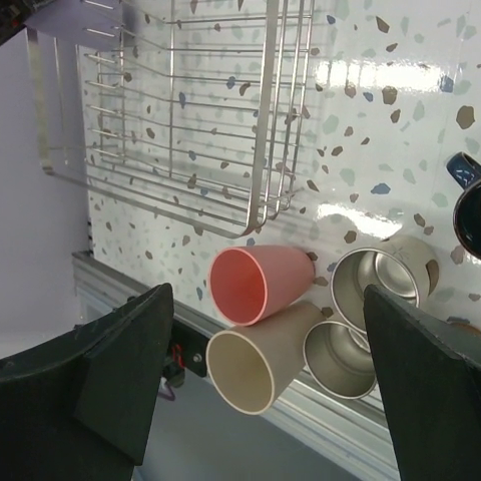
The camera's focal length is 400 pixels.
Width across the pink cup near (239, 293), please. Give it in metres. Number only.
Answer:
0.074
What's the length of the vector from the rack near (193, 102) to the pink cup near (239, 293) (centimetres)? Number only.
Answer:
26.2
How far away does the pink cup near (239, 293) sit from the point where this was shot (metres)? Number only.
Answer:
0.424
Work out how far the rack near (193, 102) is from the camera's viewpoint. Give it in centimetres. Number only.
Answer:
51.2
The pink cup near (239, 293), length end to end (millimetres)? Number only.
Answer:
112
